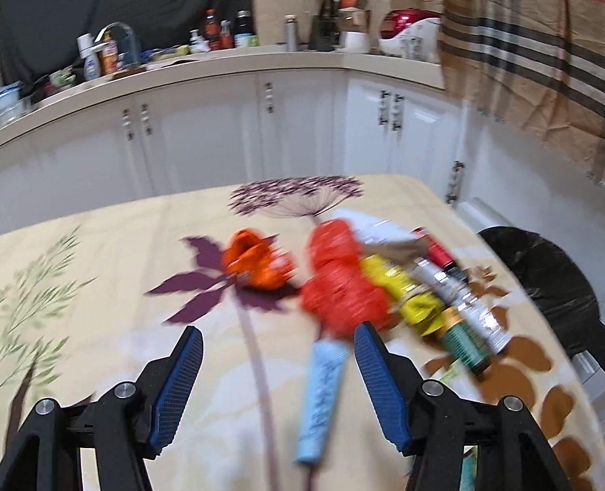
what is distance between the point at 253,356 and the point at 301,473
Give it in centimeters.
8.7 centimeters
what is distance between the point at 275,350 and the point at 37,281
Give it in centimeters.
28.7 centimeters
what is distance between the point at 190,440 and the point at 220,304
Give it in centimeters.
11.1 centimeters
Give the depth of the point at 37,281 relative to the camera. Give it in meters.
0.235 meters
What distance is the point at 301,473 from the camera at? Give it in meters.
0.126 meters
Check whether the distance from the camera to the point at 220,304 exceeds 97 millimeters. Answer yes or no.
Yes
